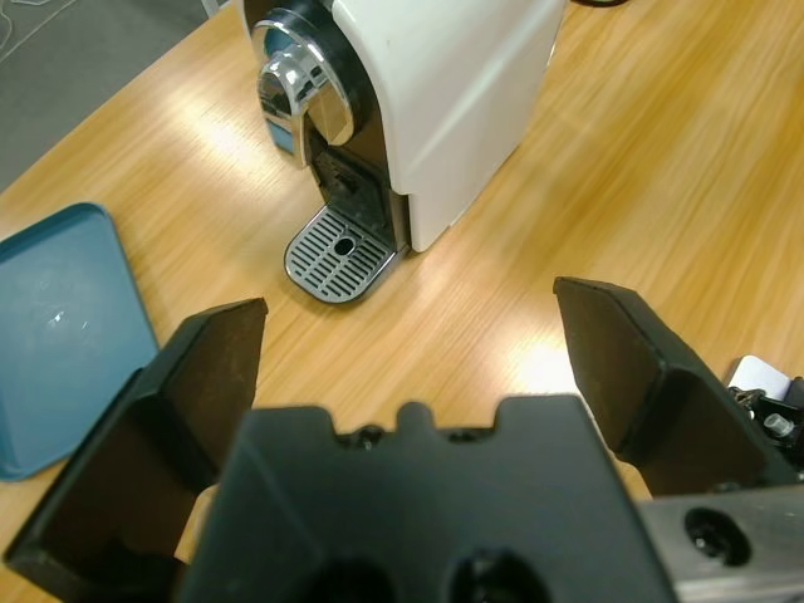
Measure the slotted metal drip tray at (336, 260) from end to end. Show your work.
Real span ≈ 7.3 cm
Endpoints: (313, 294), (358, 227)
Span in pixels = √((358 − 313)² + (294 − 227)²) = 81 px
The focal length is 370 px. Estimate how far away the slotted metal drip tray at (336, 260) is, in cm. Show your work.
Distance = focal length × real span ÷ span in pixels = 370 × 7.3 ÷ 81 = 33.3 cm
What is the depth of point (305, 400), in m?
0.317
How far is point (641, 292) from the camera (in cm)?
33.4
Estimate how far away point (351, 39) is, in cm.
15.7
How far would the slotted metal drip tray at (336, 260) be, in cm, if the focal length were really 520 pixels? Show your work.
Distance = focal length × real span ÷ span in pixels = 520 × 7.3 ÷ 81 = 46.9 cm
